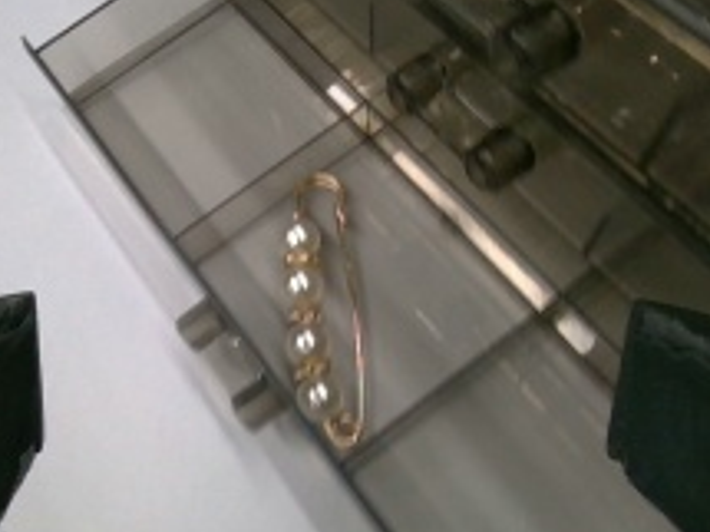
From where the picture was taken, the point at column 110, row 470 is about 0.176 m away.
Looking through the camera, the point at column 127, row 282 is about 0.198 m away.
The distance from the point at column 110, row 123 to the point at column 615, row 295 is 0.154 m.
The range from the camera to the point at column 510, row 47 is 0.124 m.
